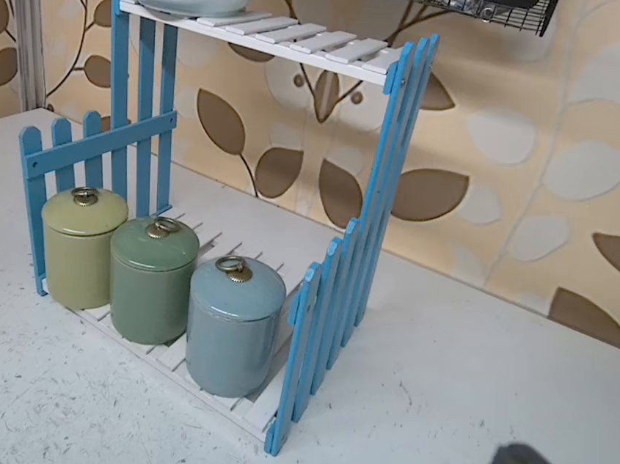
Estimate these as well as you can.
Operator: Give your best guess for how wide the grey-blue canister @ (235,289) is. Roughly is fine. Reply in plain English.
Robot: Measured across, the grey-blue canister @ (235,289) comes to 72 mm.
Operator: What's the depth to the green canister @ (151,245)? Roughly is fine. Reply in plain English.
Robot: The distance from the camera to the green canister @ (151,245) is 433 mm.
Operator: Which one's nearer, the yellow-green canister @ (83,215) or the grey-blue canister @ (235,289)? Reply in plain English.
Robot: Out of the yellow-green canister @ (83,215) and the grey-blue canister @ (235,289), closest to the camera is the grey-blue canister.
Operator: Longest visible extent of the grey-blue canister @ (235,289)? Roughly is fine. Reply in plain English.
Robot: Lengthwise, the grey-blue canister @ (235,289) comes in at around 114 mm.
